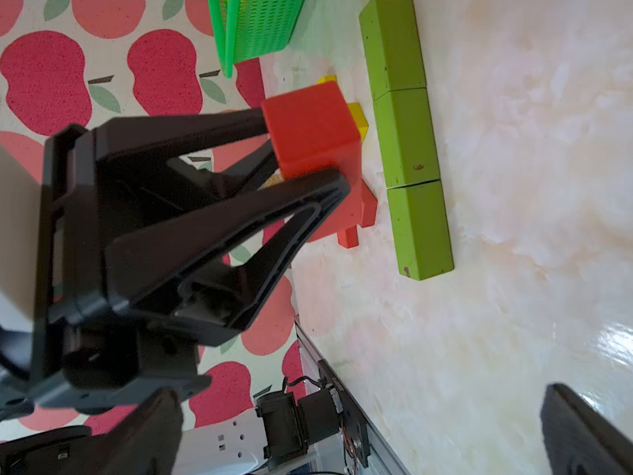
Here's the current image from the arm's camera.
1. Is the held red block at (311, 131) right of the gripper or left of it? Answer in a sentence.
The held red block at (311, 131) lies to the gripper's left.
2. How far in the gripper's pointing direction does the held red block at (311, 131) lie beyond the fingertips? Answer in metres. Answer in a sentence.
The forward distance from the fingertips along the tool axis to the held red block at (311, 131) is 0.066 m.
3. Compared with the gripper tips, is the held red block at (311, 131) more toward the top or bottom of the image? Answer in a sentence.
The held red block at (311, 131) is closer to the top edge than the gripper tips.
